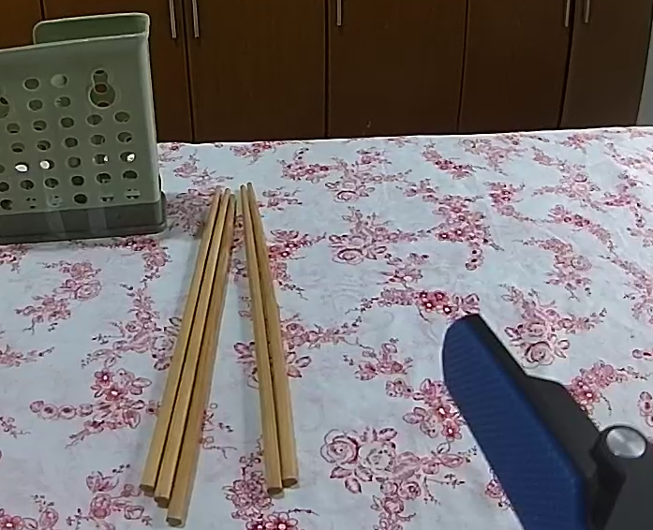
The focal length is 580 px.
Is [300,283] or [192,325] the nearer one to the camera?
[192,325]

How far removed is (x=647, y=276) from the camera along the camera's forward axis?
36.7 cm

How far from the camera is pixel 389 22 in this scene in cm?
146.4

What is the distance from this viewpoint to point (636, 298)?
34.8 cm

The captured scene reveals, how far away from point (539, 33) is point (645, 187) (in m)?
1.303

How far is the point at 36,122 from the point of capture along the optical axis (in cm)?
32.0

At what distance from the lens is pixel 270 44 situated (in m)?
1.438

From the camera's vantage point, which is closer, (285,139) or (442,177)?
(442,177)

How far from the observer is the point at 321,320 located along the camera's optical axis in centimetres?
32.8

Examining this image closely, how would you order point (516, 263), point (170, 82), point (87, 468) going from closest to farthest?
point (87, 468)
point (516, 263)
point (170, 82)

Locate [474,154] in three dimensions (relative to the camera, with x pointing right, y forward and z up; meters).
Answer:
(0.141, 0.521, 0.098)

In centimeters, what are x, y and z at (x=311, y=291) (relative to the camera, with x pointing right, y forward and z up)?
(-0.9, 35.0, -1.6)

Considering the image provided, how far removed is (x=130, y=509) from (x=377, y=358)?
0.147 meters

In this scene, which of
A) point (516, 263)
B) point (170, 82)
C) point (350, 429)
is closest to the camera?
point (350, 429)

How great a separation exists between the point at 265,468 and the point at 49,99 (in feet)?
0.816

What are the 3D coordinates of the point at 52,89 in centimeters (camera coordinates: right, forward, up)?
(-16.4, 30.8, 10.4)

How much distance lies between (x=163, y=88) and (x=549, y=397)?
1.520m

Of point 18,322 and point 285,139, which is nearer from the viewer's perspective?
point 18,322

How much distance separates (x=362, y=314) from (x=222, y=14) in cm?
126.0

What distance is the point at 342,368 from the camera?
0.983 feet

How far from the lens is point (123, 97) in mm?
326

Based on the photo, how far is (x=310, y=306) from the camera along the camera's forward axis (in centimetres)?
33.7

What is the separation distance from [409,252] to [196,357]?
6.50 inches
